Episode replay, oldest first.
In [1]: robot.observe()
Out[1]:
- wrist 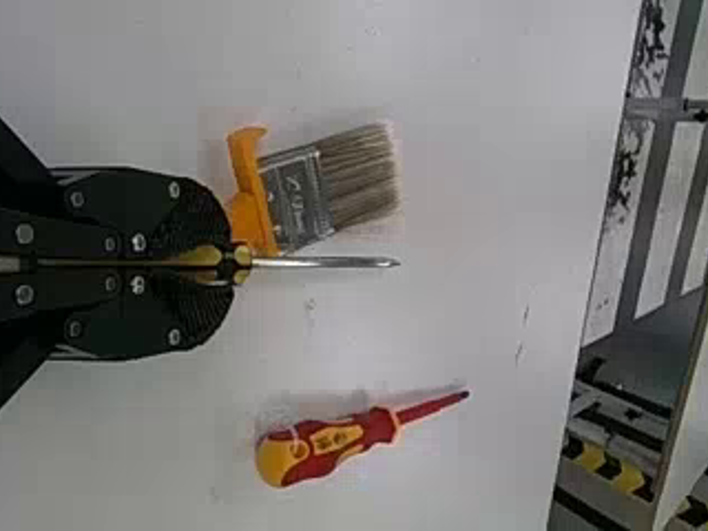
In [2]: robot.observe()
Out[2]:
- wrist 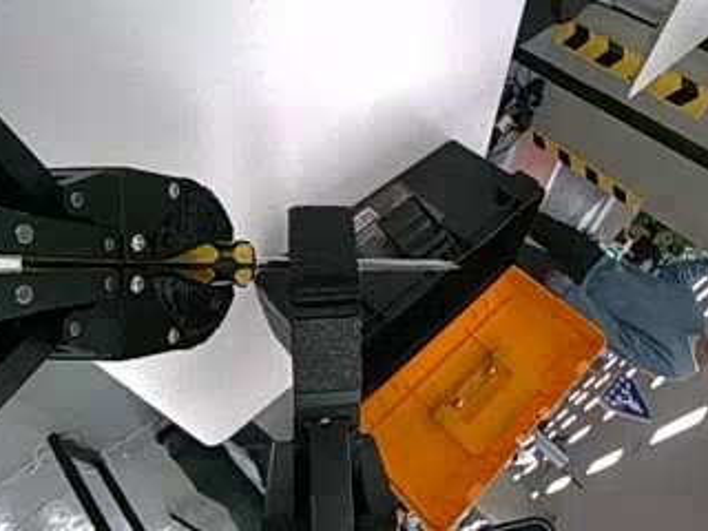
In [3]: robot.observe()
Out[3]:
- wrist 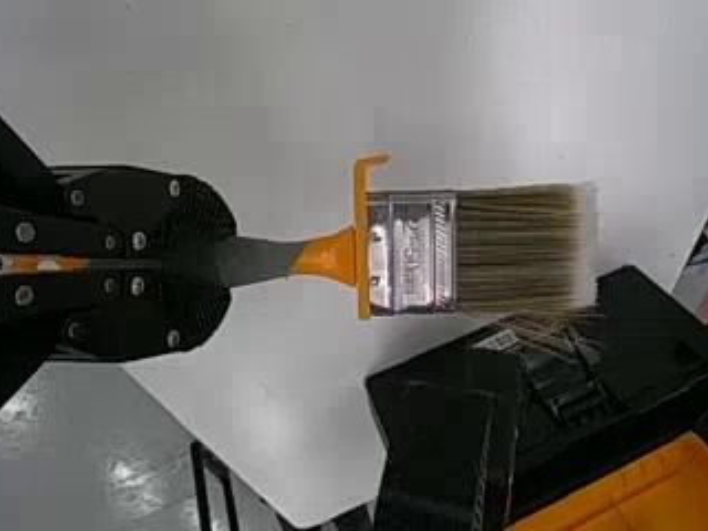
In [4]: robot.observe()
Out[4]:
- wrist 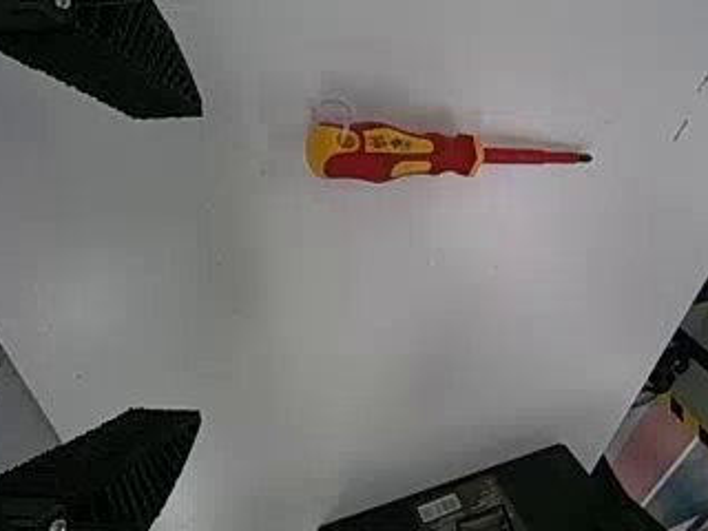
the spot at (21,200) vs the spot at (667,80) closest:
the spot at (21,200)
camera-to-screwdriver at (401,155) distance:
24.5 centimetres
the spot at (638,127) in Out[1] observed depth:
226.6 centimetres
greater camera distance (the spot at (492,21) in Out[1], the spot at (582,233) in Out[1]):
the spot at (582,233) in Out[1]
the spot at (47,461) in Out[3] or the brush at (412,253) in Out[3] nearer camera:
the brush at (412,253) in Out[3]
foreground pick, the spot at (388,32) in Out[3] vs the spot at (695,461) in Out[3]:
the spot at (388,32) in Out[3]
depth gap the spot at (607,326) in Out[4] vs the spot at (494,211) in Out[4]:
14.2 centimetres
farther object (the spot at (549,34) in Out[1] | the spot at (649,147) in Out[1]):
the spot at (649,147) in Out[1]
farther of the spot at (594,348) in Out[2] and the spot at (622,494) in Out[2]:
the spot at (622,494) in Out[2]
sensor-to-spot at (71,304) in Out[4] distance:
27.1 centimetres
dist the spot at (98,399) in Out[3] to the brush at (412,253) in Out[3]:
165.4 centimetres
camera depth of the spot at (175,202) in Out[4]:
25.4 centimetres
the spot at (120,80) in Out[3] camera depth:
23.2 centimetres
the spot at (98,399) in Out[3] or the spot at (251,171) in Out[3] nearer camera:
the spot at (251,171) in Out[3]
